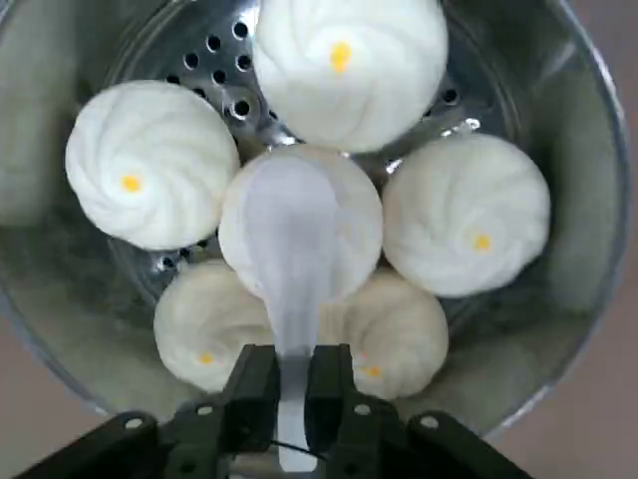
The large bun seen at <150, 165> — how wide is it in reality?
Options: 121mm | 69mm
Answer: 69mm
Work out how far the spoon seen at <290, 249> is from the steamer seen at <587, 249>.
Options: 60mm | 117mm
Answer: 117mm
